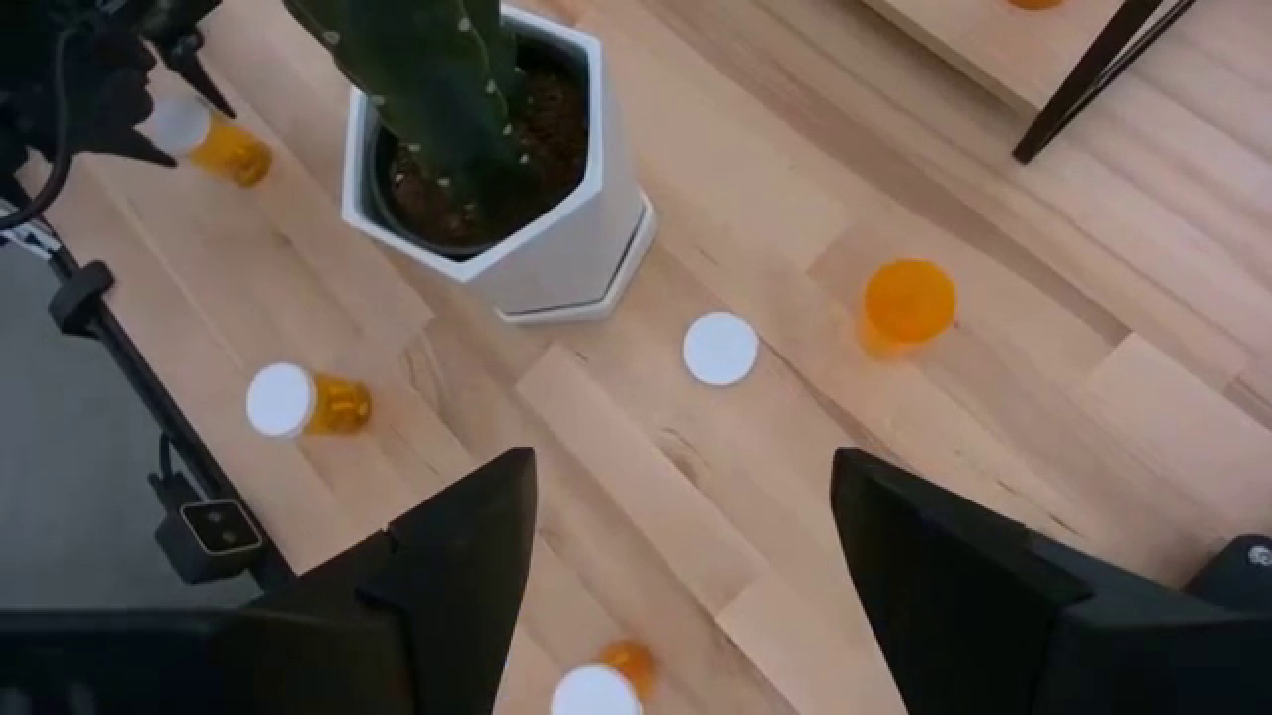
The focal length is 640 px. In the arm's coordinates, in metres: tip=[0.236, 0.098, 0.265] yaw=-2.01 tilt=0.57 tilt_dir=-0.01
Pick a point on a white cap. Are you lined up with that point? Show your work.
White cap: at (281, 394)
Going straight down, the gripper lands at: (773, 465)
Offset right in the picture ~ -0.285 m
Offset up in the picture ~ 0.043 m
Picture right, in the arm's axes = (cos(yaw), sin(yaw)) = (cos(-2.01), sin(-2.01)) = (-0.425, -0.905)
Picture up, in the arm's axes = (-sin(yaw), cos(yaw)) = (0.905, -0.425)
Move = offset right * picture right + offset up * picture up = -0.285 * (-0.425, -0.905) + 0.043 * (0.905, -0.425) = (0.160, 0.240) m
Target = tip + move = (0.236, 0.098) + (0.160, 0.240) = (0.396, 0.338) m
Distance to move = sqrt(0.160**2 + 0.240**2) = 0.288 m
Lined up (within 0.02 m)? 0.288 >= 0.02, so no
